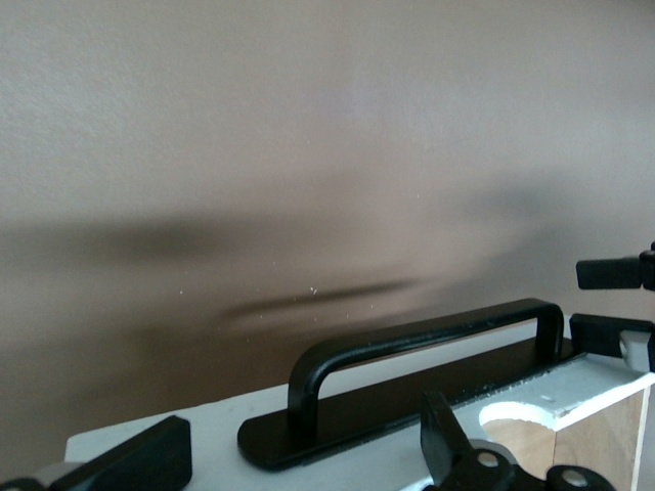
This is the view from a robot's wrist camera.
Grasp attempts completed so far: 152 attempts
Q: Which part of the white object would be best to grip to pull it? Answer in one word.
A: Handle
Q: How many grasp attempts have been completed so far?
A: So far, 152 grasp attempts have been completed.
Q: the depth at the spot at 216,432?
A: 16.4cm
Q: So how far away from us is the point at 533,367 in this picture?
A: 21.3cm
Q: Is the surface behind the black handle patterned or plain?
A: Plain and slightly shiny
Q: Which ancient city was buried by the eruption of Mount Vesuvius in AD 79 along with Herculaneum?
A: Pompeii was buried along with Herculaneum in that eruption.
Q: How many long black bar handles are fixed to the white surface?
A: There is one long black bar handle.
